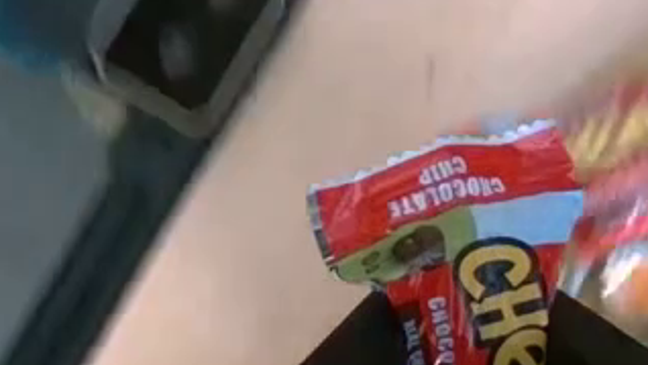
In this image, the depth of the spot at pixel <133, 202> is roughly 18.8 cm.
The estimated depth of the spot at pixel <388, 86> from the camera is 17.4 cm.
The z-distance from the camera to the spot at pixel <45, 339> is 18.9 cm.
